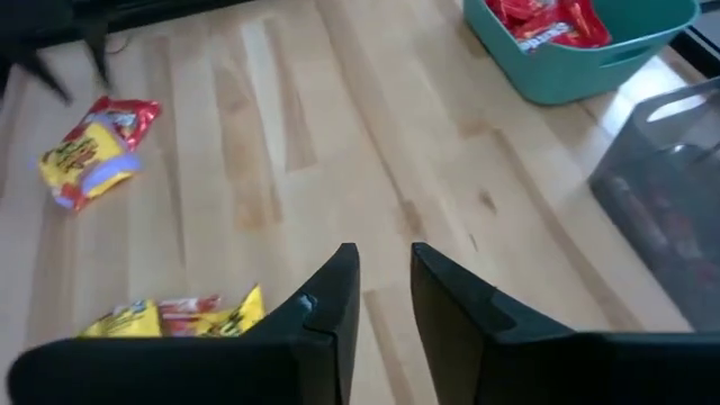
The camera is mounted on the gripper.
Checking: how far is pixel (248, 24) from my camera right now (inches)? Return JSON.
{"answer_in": 18}
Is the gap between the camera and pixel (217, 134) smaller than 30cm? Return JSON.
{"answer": false}
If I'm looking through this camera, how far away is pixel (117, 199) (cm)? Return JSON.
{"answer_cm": 33}
